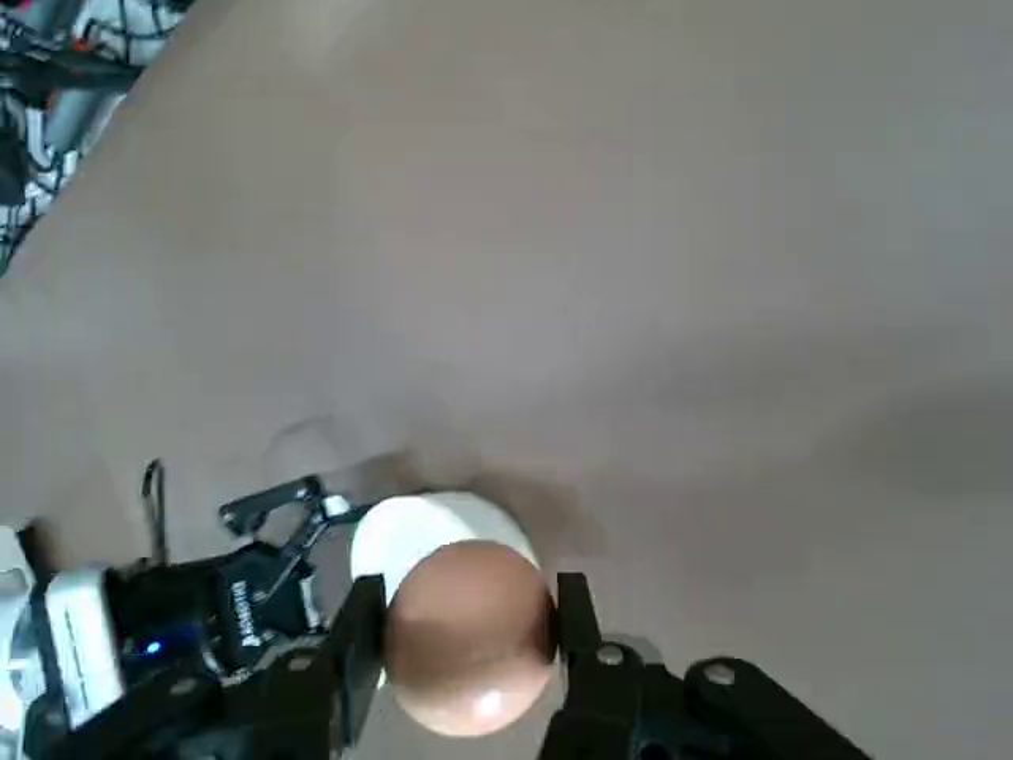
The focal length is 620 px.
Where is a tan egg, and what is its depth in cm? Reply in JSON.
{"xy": [469, 640], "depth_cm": 13.8}
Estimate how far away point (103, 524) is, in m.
0.725
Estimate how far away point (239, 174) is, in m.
0.456
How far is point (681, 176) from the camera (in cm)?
27.1
